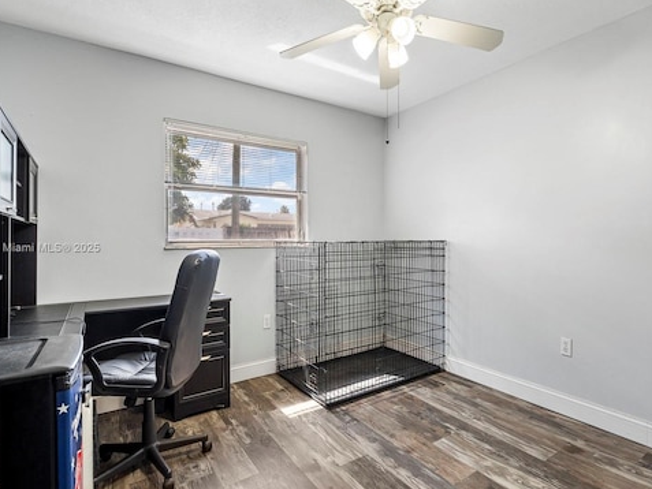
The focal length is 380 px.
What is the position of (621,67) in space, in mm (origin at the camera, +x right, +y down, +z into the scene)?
(1821, -1091, 2178)

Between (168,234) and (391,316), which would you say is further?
(391,316)

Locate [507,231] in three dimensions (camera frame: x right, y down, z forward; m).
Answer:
(1.45, -0.10, 2.88)

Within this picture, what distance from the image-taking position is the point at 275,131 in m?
3.46

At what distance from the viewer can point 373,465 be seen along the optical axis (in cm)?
204

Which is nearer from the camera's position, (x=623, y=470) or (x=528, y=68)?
(x=623, y=470)

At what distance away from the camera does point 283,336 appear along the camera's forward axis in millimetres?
3484

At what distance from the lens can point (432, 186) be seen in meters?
3.58

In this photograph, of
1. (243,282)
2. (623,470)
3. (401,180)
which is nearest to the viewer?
(623,470)

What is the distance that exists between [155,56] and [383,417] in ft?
10.0

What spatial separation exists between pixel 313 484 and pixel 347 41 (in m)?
2.66

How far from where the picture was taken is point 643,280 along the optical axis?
6.87ft

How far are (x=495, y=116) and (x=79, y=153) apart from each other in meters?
3.05

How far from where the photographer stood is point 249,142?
3376 millimetres

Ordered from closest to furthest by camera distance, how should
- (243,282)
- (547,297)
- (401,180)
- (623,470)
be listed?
(623,470), (547,297), (243,282), (401,180)

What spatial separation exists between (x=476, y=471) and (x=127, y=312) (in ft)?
7.42

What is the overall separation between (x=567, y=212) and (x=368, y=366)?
2.15 meters

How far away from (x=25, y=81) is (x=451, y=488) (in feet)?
11.2

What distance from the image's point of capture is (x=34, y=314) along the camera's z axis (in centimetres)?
226

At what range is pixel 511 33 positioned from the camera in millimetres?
2389

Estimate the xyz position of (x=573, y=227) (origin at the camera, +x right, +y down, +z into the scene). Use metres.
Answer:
(1.70, -0.12, 2.44)

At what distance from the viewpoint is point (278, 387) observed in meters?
3.13

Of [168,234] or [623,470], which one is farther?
[168,234]
